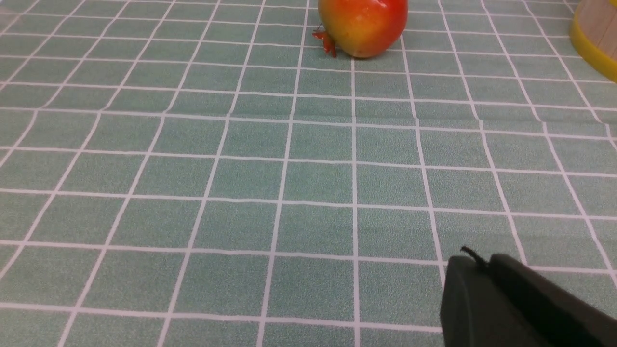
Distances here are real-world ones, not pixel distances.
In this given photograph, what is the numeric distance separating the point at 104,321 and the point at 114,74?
236mm

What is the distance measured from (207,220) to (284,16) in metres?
0.281

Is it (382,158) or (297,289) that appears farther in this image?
(382,158)

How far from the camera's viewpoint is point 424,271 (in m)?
0.251

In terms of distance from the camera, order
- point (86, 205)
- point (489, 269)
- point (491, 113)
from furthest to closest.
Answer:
point (491, 113), point (86, 205), point (489, 269)

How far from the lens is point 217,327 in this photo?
0.737 ft

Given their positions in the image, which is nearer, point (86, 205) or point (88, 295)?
point (88, 295)

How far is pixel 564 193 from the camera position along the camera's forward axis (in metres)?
0.298

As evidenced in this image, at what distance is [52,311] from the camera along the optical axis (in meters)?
0.228

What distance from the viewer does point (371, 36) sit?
14.80 inches

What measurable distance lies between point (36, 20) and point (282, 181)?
0.346 meters

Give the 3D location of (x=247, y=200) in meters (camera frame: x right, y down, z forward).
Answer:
(-0.043, 0.014, 0.285)

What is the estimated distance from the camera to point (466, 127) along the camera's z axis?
344mm

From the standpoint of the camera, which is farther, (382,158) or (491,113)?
(491,113)

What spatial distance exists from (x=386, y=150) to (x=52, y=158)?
0.238 meters

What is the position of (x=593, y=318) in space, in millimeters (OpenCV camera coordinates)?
(56, 28, 87)

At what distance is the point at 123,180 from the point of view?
29.4cm

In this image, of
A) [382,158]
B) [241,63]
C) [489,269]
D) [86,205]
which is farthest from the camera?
[241,63]

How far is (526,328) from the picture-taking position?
3.41 inches

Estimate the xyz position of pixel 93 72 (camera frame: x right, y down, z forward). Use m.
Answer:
(-0.191, -0.093, 0.383)

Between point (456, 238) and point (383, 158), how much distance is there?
0.261 feet

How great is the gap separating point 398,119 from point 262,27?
191mm

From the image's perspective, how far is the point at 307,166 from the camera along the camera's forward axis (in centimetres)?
30.8
